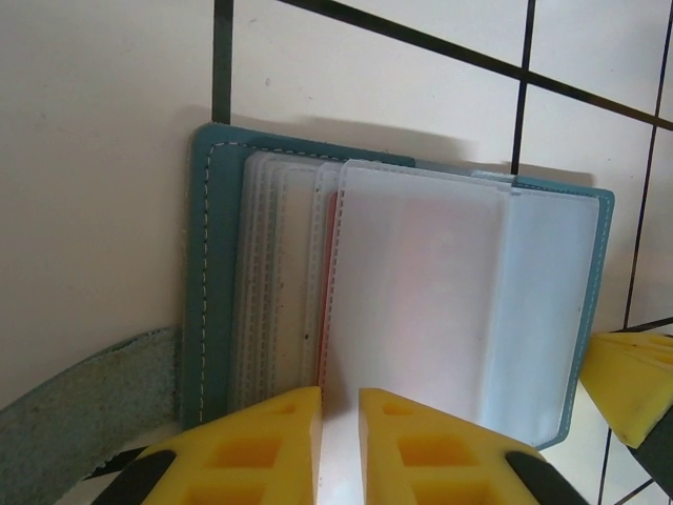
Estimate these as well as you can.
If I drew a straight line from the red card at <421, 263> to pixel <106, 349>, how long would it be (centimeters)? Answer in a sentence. The estimated distance from pixel <106, 349> to the red card at <421, 263> is 7.1 cm.
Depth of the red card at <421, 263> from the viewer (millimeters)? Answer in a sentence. In this image, the depth of the red card at <421, 263> is roughly 102 mm.
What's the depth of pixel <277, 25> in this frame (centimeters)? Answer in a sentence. Pixel <277, 25> lies at roughly 9.0 cm from the camera.
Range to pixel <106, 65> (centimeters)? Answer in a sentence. Pixel <106, 65> lies at roughly 7.4 cm from the camera.
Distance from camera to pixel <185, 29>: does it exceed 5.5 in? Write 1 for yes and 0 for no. 0
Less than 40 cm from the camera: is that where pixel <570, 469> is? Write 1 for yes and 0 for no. 1
